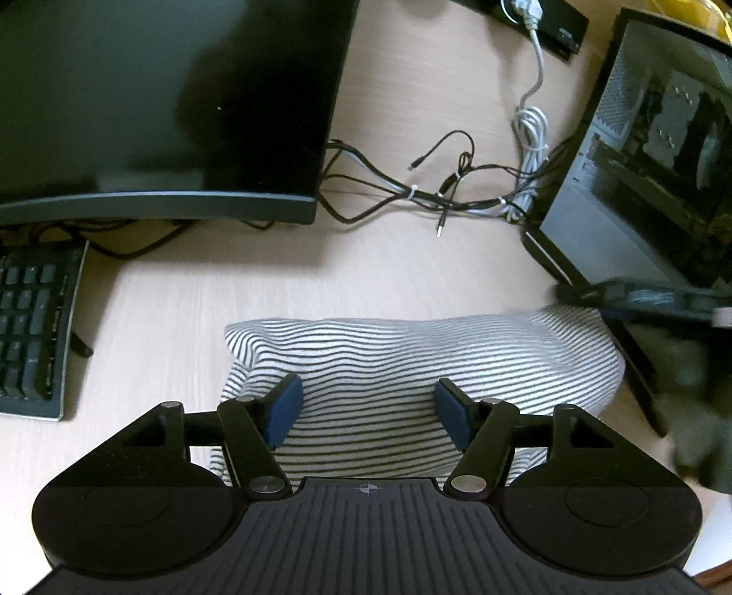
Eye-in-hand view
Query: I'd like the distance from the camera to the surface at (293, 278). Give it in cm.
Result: 29.7 cm
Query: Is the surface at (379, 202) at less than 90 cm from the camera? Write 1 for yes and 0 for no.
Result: 1
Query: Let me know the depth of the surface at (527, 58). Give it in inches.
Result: 13.3 in
